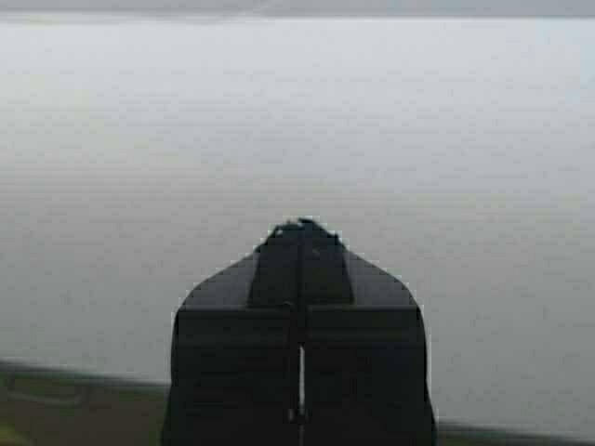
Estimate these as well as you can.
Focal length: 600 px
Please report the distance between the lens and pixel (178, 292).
Roughly 55.4 centimetres
